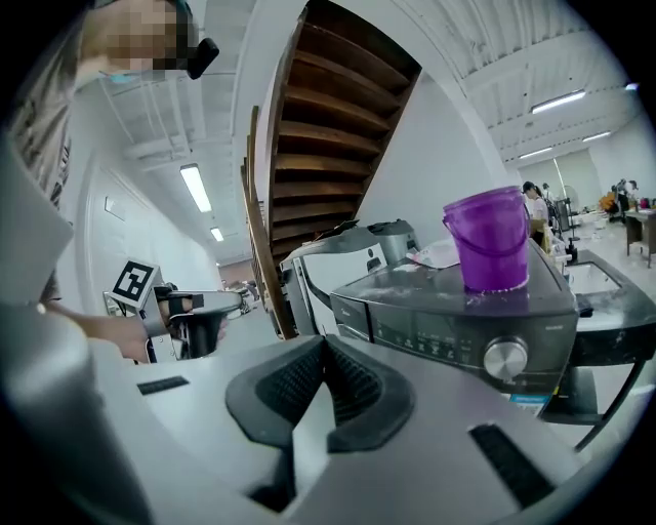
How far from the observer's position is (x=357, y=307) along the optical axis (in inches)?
15.53

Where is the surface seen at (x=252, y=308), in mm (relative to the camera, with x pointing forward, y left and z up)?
(4176, 2204, -1363)

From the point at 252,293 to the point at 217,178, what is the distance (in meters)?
3.260

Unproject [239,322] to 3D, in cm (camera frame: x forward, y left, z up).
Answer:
(331.7, 214.8, -147.7)

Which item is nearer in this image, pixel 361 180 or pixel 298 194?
pixel 298 194

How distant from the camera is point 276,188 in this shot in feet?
4.301

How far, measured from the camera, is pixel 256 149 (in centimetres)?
126.0

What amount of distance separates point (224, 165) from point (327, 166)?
1.564 metres

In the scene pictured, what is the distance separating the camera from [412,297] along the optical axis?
0.968 feet

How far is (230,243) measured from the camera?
411.3 centimetres

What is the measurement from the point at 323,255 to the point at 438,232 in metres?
1.161

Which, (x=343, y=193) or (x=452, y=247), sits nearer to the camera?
(x=452, y=247)

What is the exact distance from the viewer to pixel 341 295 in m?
0.474

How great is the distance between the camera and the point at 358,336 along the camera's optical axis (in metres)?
0.420

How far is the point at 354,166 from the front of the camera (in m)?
1.516

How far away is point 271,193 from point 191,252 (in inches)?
103.73

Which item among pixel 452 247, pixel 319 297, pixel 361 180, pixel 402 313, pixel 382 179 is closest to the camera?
pixel 402 313
